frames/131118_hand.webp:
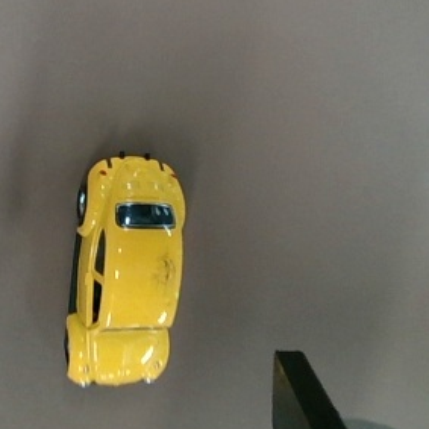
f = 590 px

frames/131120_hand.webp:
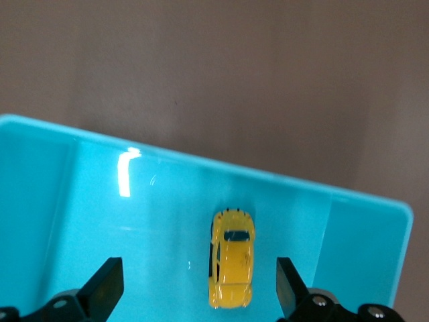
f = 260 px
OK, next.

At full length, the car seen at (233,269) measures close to 3.7in.
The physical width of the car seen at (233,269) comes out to 1.7in.
